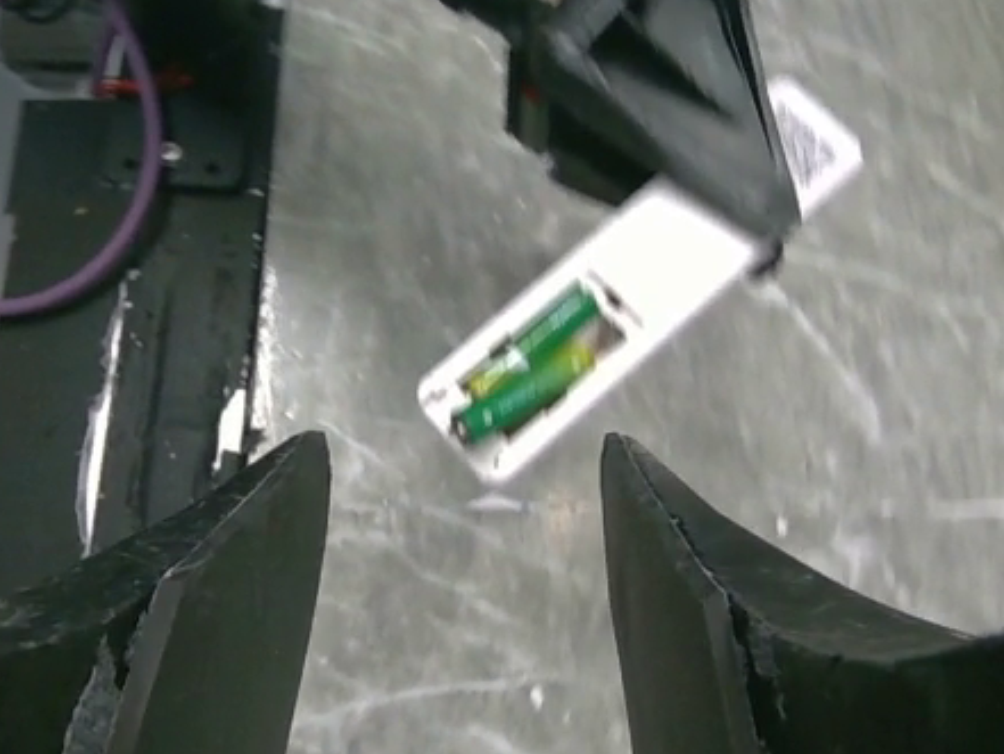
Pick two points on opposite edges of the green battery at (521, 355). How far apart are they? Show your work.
True size ≈ 4.4 cm
Edge pixels: (474, 397), (592, 294)
Size in the image = √((592 − 474)² + (397 − 294)²) = 157 px
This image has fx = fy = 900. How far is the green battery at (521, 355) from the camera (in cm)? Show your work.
Depth = focal length × true size ÷ size in the image = 900 × 4.4 ÷ 157 = 25.2 cm
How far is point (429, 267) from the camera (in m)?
0.46
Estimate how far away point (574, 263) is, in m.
0.26
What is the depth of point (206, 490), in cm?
40.9
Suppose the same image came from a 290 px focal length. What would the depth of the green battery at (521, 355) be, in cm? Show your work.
Depth = focal length × true size ÷ size in the image = 290 × 4.4 ÷ 157 = 8.1 cm
